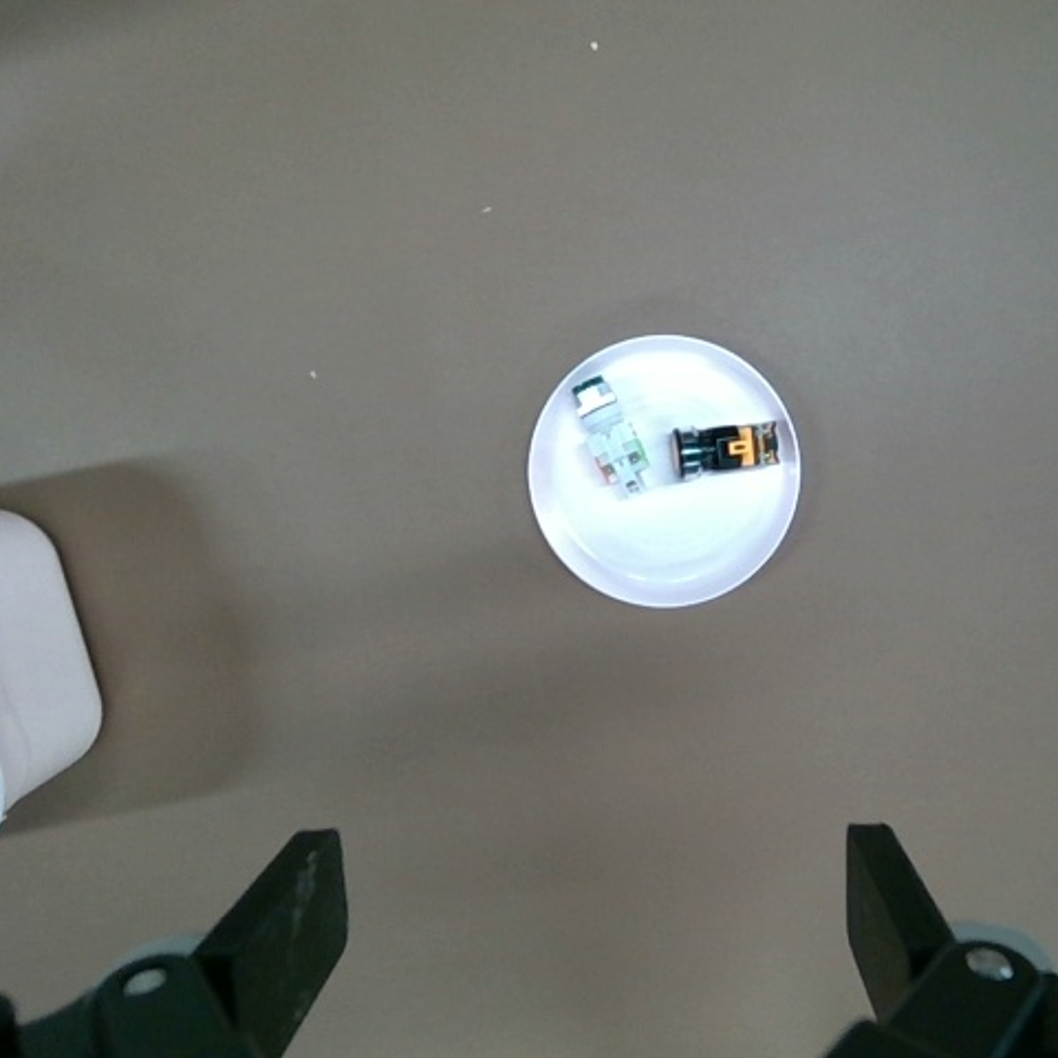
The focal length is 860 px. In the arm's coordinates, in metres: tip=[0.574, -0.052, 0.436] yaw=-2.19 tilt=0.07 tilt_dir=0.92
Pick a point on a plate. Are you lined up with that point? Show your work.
Plate: pixel (682, 541)
Spot straight below the gripper: (674, 546)
Gap right in the image ≈ 0.006 m
Gap up in the image ≈ 0.004 m
Image right, in the arm's axes = (cos(yaw), sin(yaw)) = (cos(-2.19), sin(-2.19)) = (-0.580, -0.814)
Image up, in the arm's axes = (-sin(yaw), cos(yaw)) = (0.814, -0.580)
Move = gap right × image right + gap up × image up = 0.006 × (-0.580, -0.814) + 0.004 × (0.814, -0.580) = (0.000, -0.007) m
Target = tip + move = (0.574, -0.052) + (0.000, -0.007) = (0.574, -0.059) m
Distance to move = √(0.000² + (-0.007)²) = 0.007 m
Lined up (within 0.02 m)? 0.007 < 0.02, so yes
